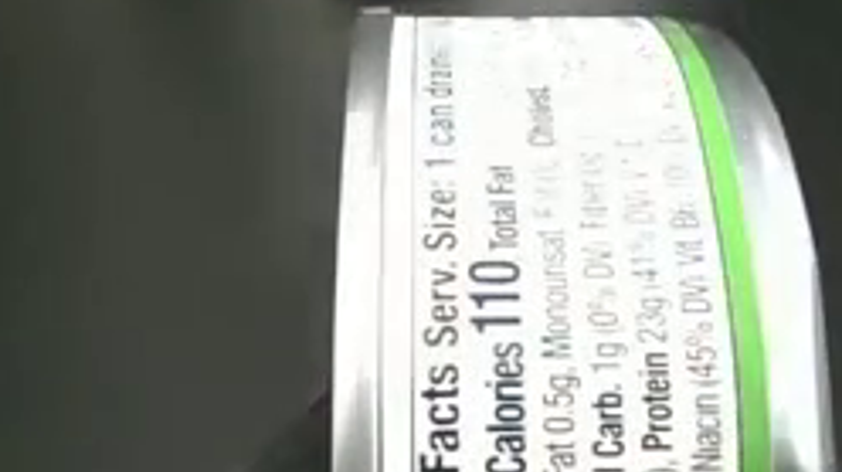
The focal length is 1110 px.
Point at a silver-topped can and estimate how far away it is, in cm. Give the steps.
Pixel: (582, 348)
Opposite edges: (337, 429), (830, 429)
Span in the image = 830 - 337 = 493 px
Real span ≈ 3.3 cm
Depth = focal length × real span / span in the image = 1110 × 3.3 / 493 = 7.4 cm
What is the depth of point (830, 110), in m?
0.352
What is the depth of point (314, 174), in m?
0.356
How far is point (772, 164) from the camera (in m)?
0.083
